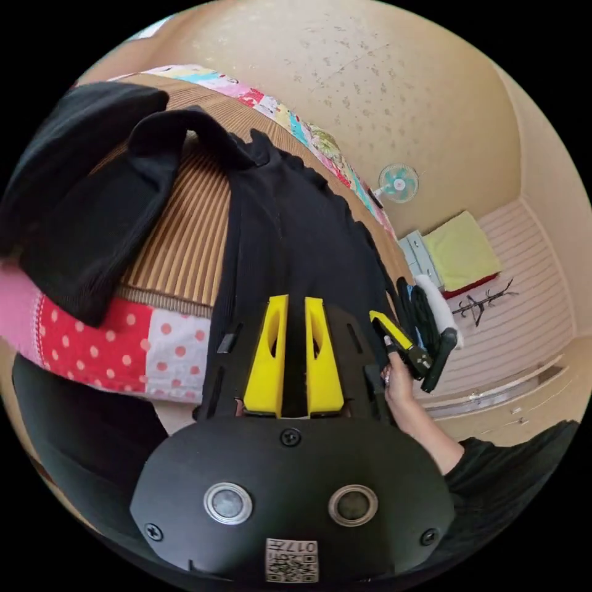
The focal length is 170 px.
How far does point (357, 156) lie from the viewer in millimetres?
1538

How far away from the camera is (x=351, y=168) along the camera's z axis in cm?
160.6

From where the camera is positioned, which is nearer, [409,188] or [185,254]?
[185,254]

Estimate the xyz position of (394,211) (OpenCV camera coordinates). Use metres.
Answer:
(1.499, -1.394, 2.220)

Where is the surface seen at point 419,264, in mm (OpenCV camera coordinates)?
(1976, -614, 2390)

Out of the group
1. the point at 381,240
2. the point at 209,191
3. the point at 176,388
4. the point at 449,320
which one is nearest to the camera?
the point at 176,388

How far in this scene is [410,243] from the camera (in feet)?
8.37

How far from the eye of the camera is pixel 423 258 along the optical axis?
7.750 feet

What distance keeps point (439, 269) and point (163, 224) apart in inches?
129.90

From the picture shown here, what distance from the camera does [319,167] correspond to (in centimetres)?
77.9

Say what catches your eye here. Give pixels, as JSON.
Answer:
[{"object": "shirt", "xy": [290, 234]}]

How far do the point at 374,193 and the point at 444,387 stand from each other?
3.19 metres

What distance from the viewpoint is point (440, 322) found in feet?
2.34

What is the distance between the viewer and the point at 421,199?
6.395 ft

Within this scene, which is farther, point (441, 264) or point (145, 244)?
point (441, 264)

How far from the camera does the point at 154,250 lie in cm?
16.4

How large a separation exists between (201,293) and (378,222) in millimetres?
1512

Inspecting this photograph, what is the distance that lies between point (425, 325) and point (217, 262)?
3.160 feet
